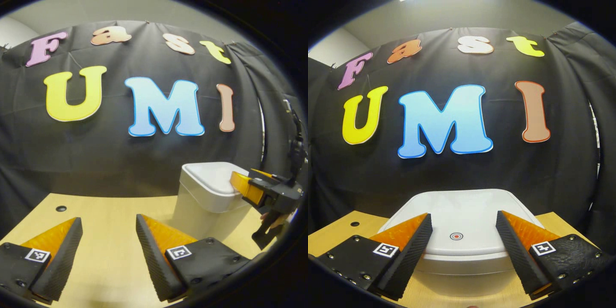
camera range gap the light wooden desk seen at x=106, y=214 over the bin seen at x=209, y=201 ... 10.5 inches.
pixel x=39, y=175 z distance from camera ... 21.5 inches.
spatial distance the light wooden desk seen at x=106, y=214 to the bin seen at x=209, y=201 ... 18.5 inches.
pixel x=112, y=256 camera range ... 12.5 inches.
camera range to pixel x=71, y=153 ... 22.5 inches.
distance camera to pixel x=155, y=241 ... 3.5 inches.
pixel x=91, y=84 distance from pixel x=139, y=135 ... 14.5 inches.
